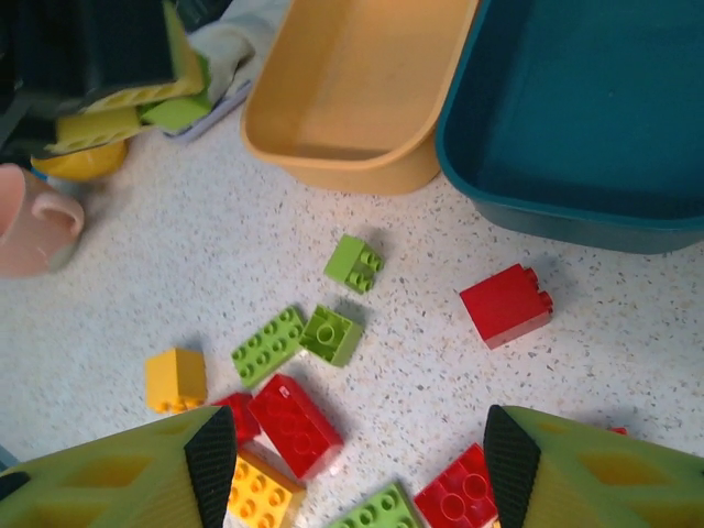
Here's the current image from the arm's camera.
Printed on a clear overhead transparency and flipped over, which side of the red lego @ 507,307 would the yellow brick @ 177,389 show up on, right or left? Right.
Sorting detections by x ascending, would the red lego @ 507,307 come before or after an object sitting exactly at the image centre? After.
If a level laser beam moves upward across the image from its bottom, which of the yellow brick @ 177,389 or the red lego @ 507,307 does it cross first? The yellow brick.
Relative to the yellow brick @ 177,389, is the camera's pointing error a leftward one? No.
